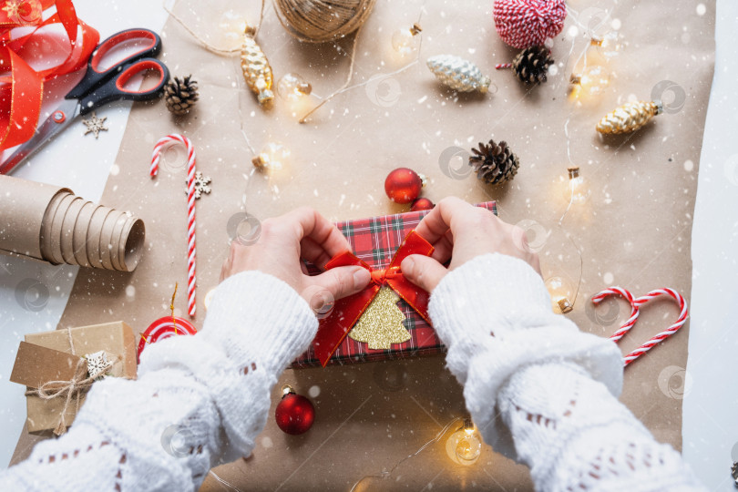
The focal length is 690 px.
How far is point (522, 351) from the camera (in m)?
0.339
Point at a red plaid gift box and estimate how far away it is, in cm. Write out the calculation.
Pixel: (380, 256)
Edges: (371, 360), (396, 214)
Apparent size = sqrt((396 - 371)^2 + (360 - 214)^2) = 148 px
Actual size: about 10.6 cm
Distance = focal length * actual size / apparent size = 690 * 10.6 / 148 = 49.4 cm
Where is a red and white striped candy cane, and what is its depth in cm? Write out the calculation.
Pixel: (190, 208)
Edges: (174, 133), (194, 313)
Apparent size = sqrt((194 - 174)^2 + (313 - 133)^2) = 181 px
Actual size: about 14.7 cm
Distance = focal length * actual size / apparent size = 690 * 14.7 / 181 = 56.0 cm
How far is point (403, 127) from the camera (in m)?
0.572
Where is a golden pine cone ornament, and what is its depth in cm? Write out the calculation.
Pixel: (256, 68)
Edges: (246, 25), (267, 107)
Apparent size = sqrt((267 - 246)^2 + (107 - 25)^2) = 85 px
Actual size: about 6.8 cm
Distance = focal length * actual size / apparent size = 690 * 6.8 / 85 = 55.2 cm
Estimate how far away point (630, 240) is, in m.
0.544
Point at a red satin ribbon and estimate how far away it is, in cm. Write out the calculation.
Pixel: (363, 298)
Edges: (312, 345), (429, 243)
Apparent size = sqrt((429 - 312)^2 + (345 - 243)^2) = 155 px
Actual size: about 10.5 cm
Distance = focal length * actual size / apparent size = 690 * 10.5 / 155 = 46.7 cm
